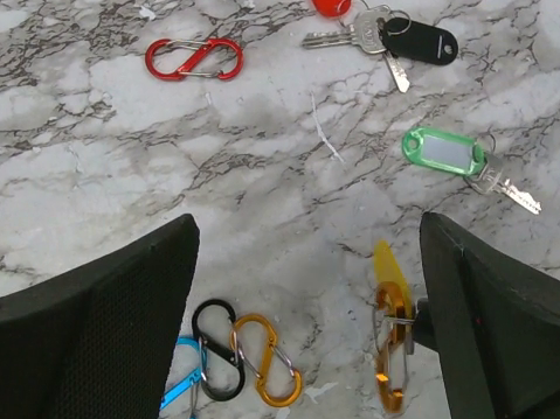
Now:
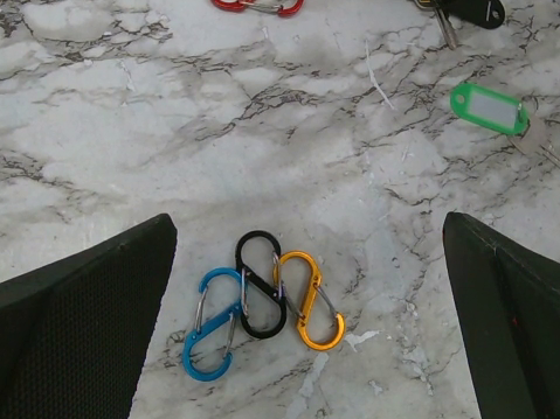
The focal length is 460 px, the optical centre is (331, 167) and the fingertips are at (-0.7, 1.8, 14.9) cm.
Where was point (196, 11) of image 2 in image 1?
[138, 84]
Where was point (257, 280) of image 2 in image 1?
[215, 347]
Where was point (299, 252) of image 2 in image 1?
[254, 315]
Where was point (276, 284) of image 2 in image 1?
[232, 349]
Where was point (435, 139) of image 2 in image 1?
[388, 188]
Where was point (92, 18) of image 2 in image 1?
[37, 104]
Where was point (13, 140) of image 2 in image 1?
out of view
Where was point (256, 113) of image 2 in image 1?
[205, 182]
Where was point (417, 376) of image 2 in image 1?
out of view
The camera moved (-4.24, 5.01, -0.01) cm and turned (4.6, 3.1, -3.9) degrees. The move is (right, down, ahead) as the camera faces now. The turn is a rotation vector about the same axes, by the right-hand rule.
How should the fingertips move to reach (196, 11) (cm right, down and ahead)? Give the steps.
In image 1: (138, 84)
Lens distortion: small
Corrected for the turn = (138, 84) rotated by (-4.6, -3.1, 3.9) degrees = (116, 106)
Parallax in y = 106 - 11 = 95 px
Pixels from centre = 106 - 167 = -61 px
Depth = (focal length * move down - pixels from centre * move ahead) / parallax = (460 * 5.01 - (-61) * (-0.01)) / 95 = (2304.6 - 0.61) / 95 = 2303.99 / 95 = 24.3 cm
Right of the camera = (x - centre x) * depth / focal length = (196 - 331) * 24.3 / 460 = -7.1 cm
Down from the camera = (y - centre y) * depth / focal length = (11 - 167) * 24.3 / 460 = -8.2 cm
Offset = (right, down, depth) - fingertips = (-7.1, -8.2, 24.3) - (-0.7, 1.8, 14.9) = (-6.4, -10.0, 9.4) cm
Would closing now pinch that exact spot? no
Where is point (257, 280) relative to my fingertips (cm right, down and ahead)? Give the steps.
In image 1: (215, 347)
Lens distortion: small
Corrected for the turn = (215, 347) rotated by (-4.6, -3.1, 3.9) degrees = (169, 385)
Parallax in y = 385 - 280 = 105 px
Pixels from centre = 385 - 167 = 218 px
Depth = (focal length * move down - pixels from centre * move ahead) / parallax = (460 * 5.01 - 218 * (-0.01)) / 105 = (2304.6 - (-2.18)) / 105 = 2306.78 / 105 = 22.0 cm
Right of the camera = (x - centre x) * depth / focal length = (257 - 331) * 22.0 / 460 = -3.5 cm
Down from the camera = (y - centre y) * depth / focal length = (280 - 167) * 22.0 / 460 = 5.4 cm
Offset = (right, down, depth) - fingertips = (-3.5, 5.4, 22.0) - (-0.7, 1.8, 14.9) = (-2.8, 3.6, 7.1) cm
Would closing now pinch that exact spot? no
